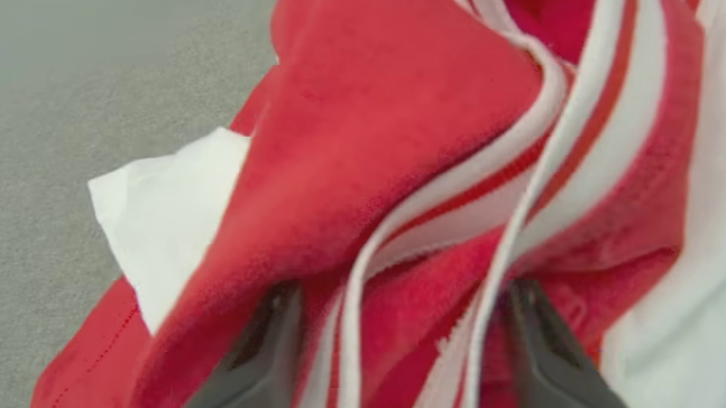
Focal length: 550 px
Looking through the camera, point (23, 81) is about 44.9 centimetres away.
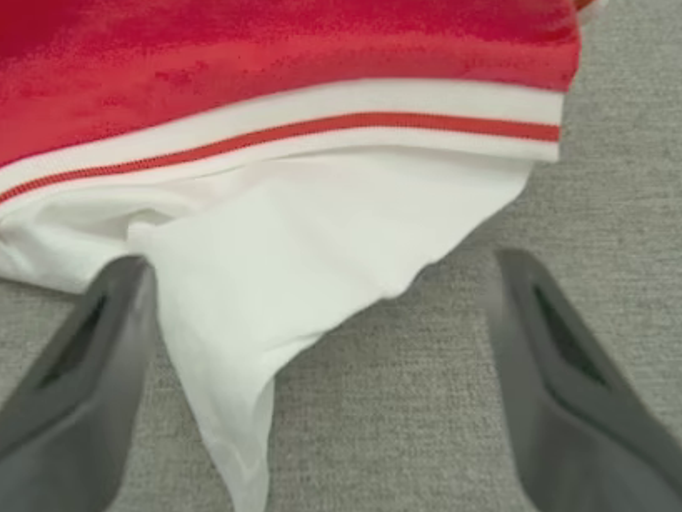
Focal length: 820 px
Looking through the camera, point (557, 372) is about 8.9 centimetres away.
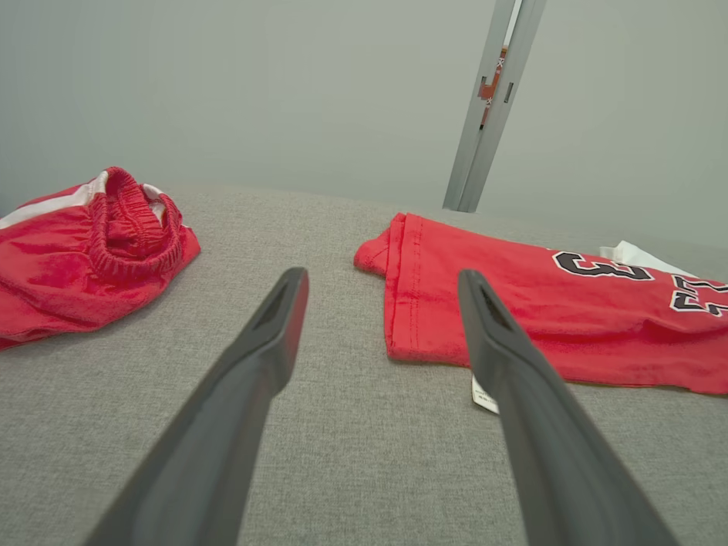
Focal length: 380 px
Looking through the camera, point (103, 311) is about 23.4 centimetres away.
